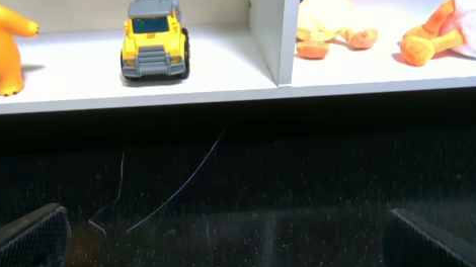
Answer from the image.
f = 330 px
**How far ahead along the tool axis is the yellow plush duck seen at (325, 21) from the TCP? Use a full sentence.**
Moving straight along its axis, the tool tip reaches the level of the yellow plush duck seen at (325, 21) after 31.2 cm.

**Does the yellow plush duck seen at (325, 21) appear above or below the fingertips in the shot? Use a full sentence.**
In the shot, the yellow plush duck seen at (325, 21) is above the fingertips.

